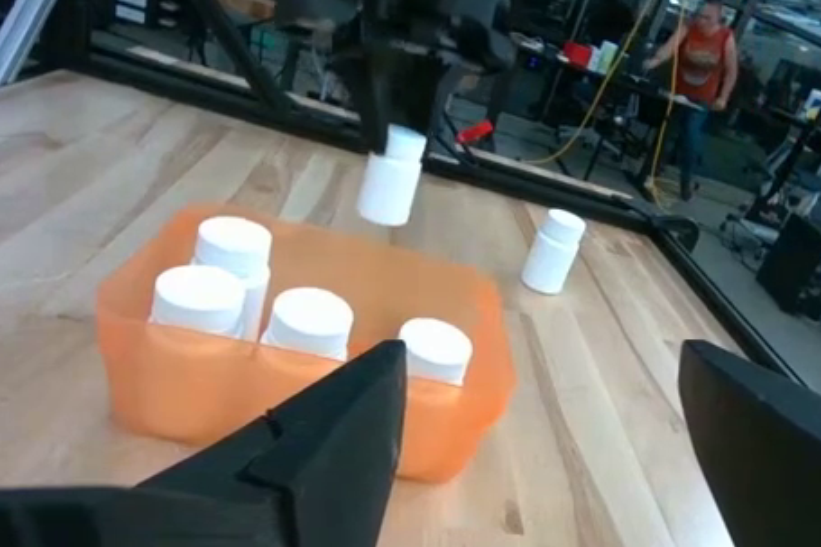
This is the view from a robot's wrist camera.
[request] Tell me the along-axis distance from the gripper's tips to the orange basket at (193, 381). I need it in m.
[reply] Something like 0.116 meters.
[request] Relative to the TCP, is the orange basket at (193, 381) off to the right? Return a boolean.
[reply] false
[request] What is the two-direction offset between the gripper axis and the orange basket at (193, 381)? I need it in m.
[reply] Go 0.138 meters left and 0.072 meters down.
